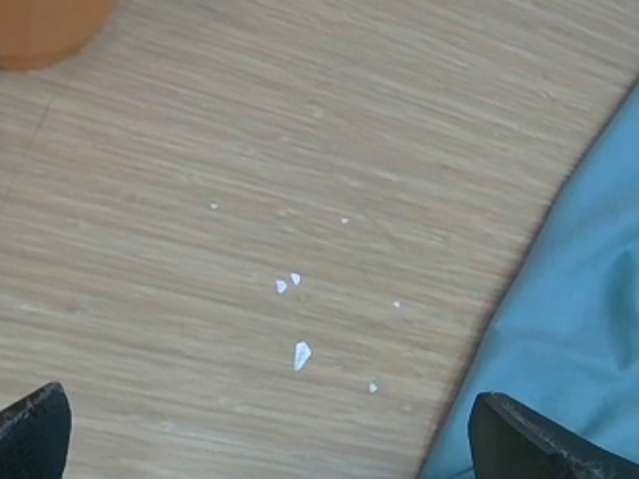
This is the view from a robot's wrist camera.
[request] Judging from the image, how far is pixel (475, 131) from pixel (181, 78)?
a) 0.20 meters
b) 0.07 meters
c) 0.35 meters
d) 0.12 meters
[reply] a
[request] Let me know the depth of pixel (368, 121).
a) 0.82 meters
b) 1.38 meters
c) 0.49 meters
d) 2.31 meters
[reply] c
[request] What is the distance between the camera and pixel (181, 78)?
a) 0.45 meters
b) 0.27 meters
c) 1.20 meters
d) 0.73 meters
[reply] a
